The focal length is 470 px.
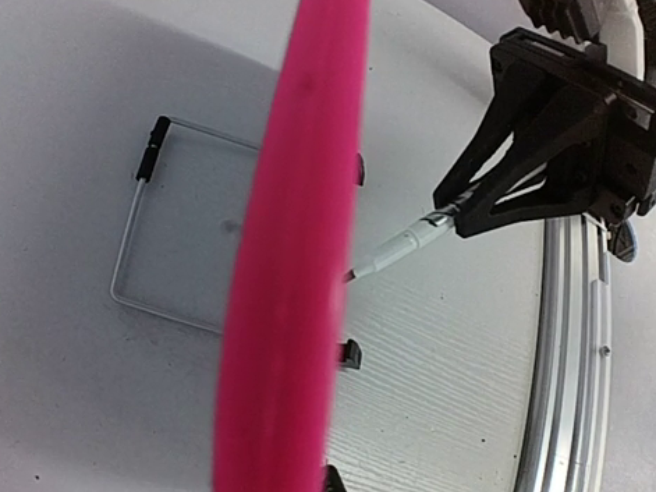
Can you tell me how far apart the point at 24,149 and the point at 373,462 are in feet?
1.105

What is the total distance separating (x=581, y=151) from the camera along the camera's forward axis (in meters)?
0.197

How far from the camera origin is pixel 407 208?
1.358 feet

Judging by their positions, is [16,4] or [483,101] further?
[483,101]

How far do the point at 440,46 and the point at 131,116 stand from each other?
15.95 inches

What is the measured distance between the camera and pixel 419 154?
1.485 ft

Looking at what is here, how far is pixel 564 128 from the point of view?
177 millimetres

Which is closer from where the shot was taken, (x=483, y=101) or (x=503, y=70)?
(x=503, y=70)

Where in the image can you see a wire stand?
(167, 229)

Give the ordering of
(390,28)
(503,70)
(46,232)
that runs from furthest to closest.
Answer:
(390,28)
(46,232)
(503,70)

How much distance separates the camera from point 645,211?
0.201 m

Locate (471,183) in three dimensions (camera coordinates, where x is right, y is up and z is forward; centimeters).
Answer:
(6.5, 2.8, 20.7)

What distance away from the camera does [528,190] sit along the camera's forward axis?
225mm

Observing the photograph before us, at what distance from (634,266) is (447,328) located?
332 mm

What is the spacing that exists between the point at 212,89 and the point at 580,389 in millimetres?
432

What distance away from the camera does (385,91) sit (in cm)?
47.7

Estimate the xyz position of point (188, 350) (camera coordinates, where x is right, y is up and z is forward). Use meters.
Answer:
(-0.088, -0.067, 0.287)

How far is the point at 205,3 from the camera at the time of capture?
1.428 ft

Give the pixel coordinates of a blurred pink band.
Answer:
(293,264)
